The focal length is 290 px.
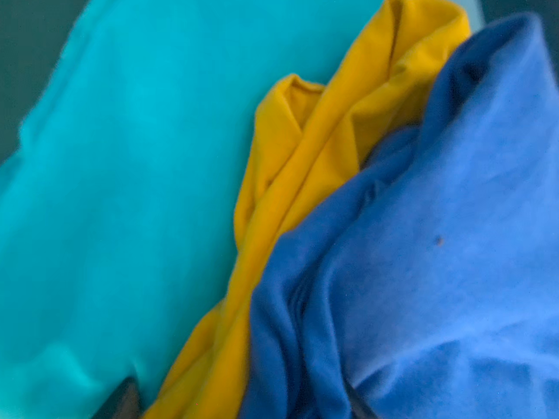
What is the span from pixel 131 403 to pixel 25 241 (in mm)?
54

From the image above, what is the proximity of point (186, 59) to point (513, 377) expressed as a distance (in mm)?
150

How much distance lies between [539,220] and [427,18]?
66mm

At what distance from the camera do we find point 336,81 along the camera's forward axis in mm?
101

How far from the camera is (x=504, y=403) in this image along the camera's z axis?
0.366ft

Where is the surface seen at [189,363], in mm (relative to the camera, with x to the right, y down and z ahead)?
(-30, 47, 94)

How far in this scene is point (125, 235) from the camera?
0.09m

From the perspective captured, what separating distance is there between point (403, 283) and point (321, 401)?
0.04m

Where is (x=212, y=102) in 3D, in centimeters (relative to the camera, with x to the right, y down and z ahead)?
(-2.4, -3.5, 9.8)

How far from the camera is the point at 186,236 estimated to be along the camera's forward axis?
0.322 ft

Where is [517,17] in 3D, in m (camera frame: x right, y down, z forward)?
(0.057, -0.044, 0.079)

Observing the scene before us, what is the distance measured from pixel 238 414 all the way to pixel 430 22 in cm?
12.9

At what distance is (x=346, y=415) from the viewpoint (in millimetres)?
75

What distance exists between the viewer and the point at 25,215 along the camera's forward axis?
0.249 feet

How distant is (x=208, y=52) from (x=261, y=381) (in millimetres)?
98

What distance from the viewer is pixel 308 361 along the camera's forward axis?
8.3cm

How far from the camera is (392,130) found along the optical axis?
10.2cm

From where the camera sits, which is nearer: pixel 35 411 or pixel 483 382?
pixel 35 411

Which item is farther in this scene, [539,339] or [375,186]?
[539,339]

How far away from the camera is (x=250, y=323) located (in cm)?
8.7
